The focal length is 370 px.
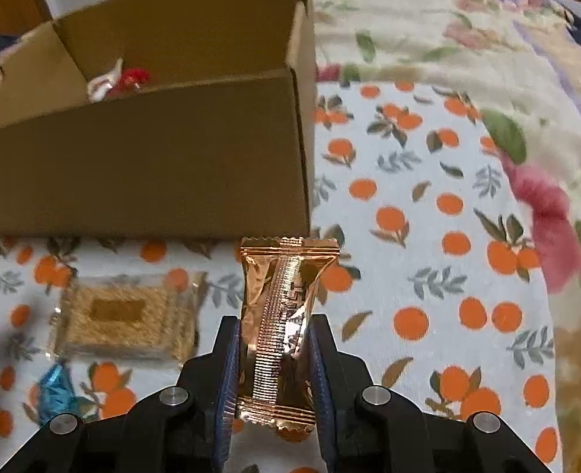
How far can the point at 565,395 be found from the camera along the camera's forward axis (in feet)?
0.555

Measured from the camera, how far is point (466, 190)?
0.257 m

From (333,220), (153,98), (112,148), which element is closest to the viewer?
(153,98)

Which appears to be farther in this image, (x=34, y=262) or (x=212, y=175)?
(x=34, y=262)

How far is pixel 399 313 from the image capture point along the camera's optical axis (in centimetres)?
20.6

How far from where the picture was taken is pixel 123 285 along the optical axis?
0.696 ft

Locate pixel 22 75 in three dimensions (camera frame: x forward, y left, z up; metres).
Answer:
(0.283, 0.282, 0.173)

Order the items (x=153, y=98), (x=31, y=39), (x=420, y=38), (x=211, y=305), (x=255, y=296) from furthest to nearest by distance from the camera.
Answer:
(x=420, y=38), (x=31, y=39), (x=211, y=305), (x=153, y=98), (x=255, y=296)

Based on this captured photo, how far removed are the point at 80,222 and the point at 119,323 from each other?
95 millimetres

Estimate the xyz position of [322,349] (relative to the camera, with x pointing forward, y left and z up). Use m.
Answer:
(0.099, -0.009, -0.032)

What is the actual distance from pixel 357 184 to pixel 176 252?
14.2 centimetres

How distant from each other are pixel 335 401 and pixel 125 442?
0.151 ft

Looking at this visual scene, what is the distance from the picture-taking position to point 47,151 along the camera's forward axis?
6.97 inches

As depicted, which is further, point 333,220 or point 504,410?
point 333,220

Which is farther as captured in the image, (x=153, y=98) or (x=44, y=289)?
(x=44, y=289)

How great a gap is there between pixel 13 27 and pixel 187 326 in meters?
1.908

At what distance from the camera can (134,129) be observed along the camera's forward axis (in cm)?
16.6

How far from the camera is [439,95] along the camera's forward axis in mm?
327

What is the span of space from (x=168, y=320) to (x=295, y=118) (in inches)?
5.14

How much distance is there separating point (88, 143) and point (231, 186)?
0.085m

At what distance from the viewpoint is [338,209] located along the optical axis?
10.12 inches

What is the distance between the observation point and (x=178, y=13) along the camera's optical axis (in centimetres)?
32.1

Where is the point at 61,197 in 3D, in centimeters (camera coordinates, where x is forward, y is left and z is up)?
(21.5, 15.7, 2.7)
